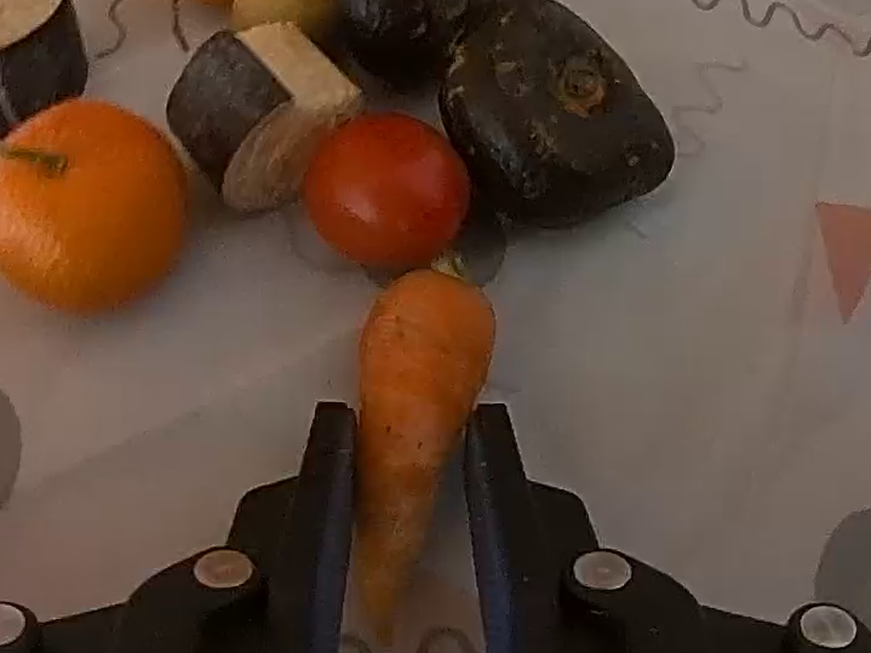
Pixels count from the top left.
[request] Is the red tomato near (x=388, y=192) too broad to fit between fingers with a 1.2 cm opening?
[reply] Yes.
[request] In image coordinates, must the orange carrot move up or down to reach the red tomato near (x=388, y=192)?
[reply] up
